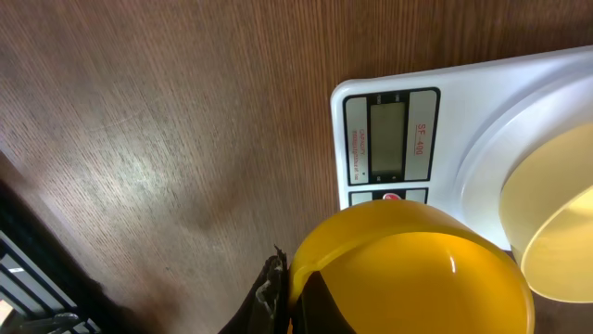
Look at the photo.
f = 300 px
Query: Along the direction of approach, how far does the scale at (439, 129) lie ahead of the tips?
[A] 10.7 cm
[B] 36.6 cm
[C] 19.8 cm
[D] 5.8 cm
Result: [A]
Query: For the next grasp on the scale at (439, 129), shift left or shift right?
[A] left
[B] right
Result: [B]
